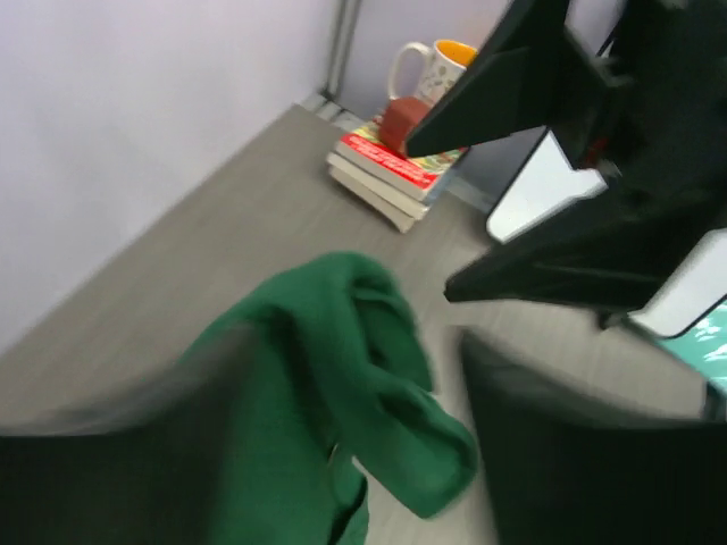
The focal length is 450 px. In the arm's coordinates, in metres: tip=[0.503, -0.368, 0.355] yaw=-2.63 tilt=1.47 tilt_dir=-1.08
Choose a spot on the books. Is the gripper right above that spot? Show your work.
Books: pixel (392, 170)
Spot straight below the gripper: (289, 485)
Error right in the picture ≈ 0.093 m
Error up in the picture ≈ 0.352 m
Picture right, in the arm's axes = (cos(yaw), sin(yaw)) = (cos(-2.63), sin(-2.63)) = (-0.872, -0.490)
Picture up, in the arm's axes = (-sin(yaw), cos(yaw)) = (0.490, -0.872)
Move = error right × picture right + error up × picture up = 0.093 × (-0.872, -0.490) + 0.352 × (0.490, -0.872) = (0.091, -0.353) m
New position = tip + move = (0.503, -0.368) + (0.091, -0.353) = (0.594, -0.721) m
Length of the move = √(0.091² + (-0.353)²) = 0.365 m
Lined up (within 0.02 m)? 0.365 ≥ 0.02, so no
